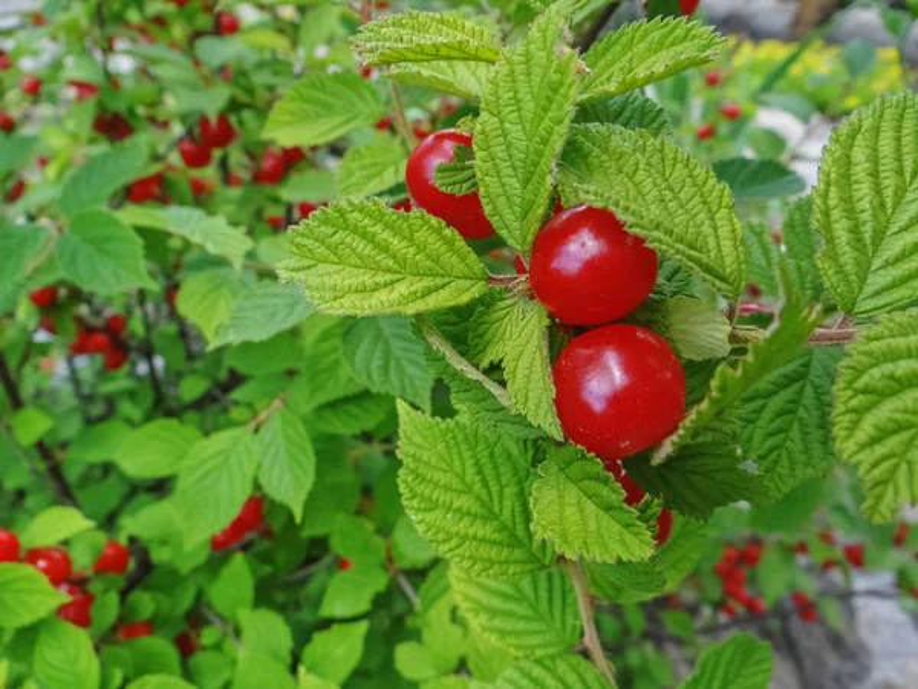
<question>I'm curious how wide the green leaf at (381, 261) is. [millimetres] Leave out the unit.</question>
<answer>12</answer>
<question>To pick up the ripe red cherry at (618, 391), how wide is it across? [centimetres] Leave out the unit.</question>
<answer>1.3</answer>
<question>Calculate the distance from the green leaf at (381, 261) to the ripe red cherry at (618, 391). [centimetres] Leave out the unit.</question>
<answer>2.9</answer>
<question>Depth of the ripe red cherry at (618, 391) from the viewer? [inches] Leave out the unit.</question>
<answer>3.9</answer>
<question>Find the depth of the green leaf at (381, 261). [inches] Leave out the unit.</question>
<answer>4.3</answer>
